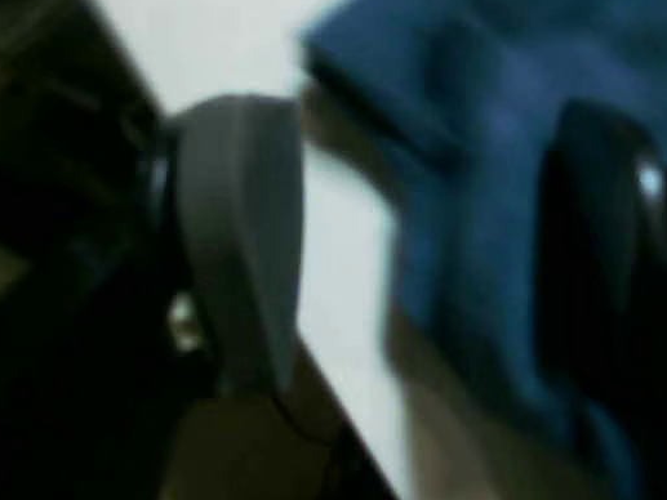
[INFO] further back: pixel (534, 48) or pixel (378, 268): pixel (378, 268)
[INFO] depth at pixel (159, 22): 0.18 meters
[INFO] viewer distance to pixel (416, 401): 0.15 meters
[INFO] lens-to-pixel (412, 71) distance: 0.14 meters
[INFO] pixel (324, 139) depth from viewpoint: 0.16 meters
